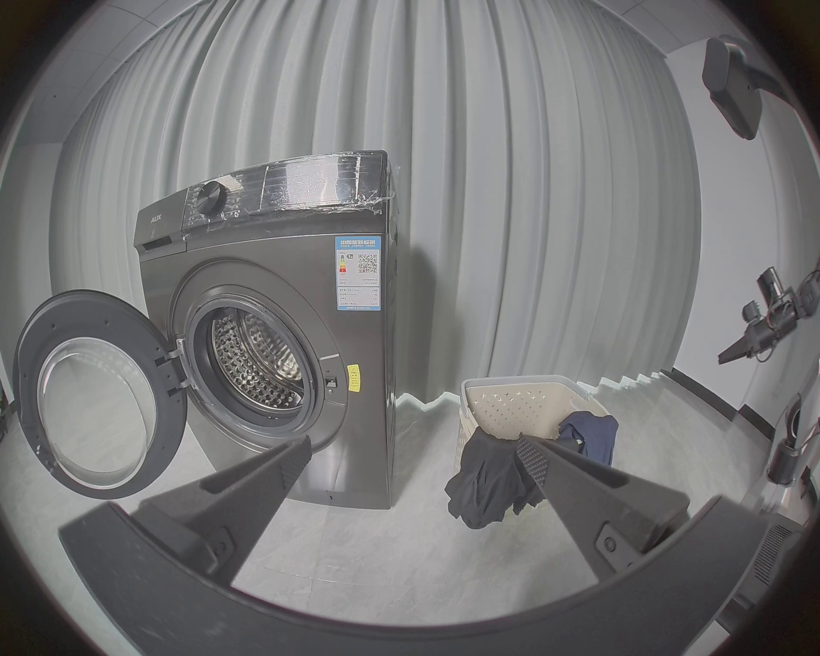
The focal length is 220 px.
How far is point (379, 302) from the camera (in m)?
0.33
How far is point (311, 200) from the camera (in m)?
0.27
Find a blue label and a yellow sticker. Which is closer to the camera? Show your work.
Blue label: at (359, 274), depth ~ 31.7 cm
Yellow sticker: at (353, 376), depth ~ 37.2 cm
Depths: 31.7 < 37.2
Closer: blue label
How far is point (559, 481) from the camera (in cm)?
6.3
